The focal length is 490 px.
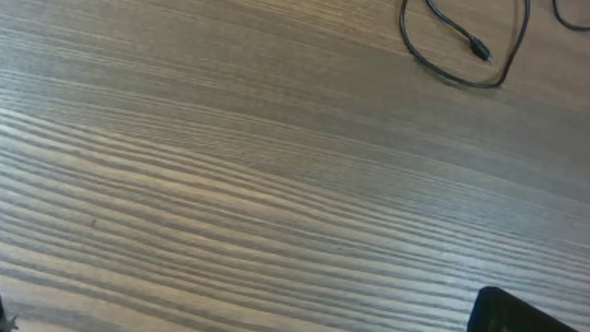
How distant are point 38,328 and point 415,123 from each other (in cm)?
30.8

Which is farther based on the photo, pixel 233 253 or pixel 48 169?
pixel 233 253

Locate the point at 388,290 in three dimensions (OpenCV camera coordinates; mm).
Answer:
(68, 92, 379)

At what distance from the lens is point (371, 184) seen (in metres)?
0.382

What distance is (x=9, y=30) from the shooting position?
11.68 inches

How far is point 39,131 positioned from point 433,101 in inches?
11.81

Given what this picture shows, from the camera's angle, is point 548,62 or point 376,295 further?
point 548,62

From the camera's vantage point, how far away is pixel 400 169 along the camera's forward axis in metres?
0.392

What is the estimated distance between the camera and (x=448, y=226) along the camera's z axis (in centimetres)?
40.3

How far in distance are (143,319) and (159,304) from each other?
0.014 metres

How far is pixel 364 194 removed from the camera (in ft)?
1.242

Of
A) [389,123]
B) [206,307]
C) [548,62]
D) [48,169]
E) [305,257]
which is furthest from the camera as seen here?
[548,62]

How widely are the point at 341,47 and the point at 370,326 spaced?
0.211m

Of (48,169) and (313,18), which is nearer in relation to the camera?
(48,169)

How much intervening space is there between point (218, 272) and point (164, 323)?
0.048 metres

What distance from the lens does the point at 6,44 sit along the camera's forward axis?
0.295 m

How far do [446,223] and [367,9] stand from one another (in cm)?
18.2

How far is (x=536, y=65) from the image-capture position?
17.81 inches

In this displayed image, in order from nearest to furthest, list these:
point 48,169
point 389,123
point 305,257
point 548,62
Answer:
point 48,169 → point 305,257 → point 389,123 → point 548,62

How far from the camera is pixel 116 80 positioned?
319 mm

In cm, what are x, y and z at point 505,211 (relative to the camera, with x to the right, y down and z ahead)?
(17.2, 3.6, 42.4)

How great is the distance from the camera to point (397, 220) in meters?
0.387

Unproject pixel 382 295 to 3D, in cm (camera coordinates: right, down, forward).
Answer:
(6.3, 9.5, 37.7)
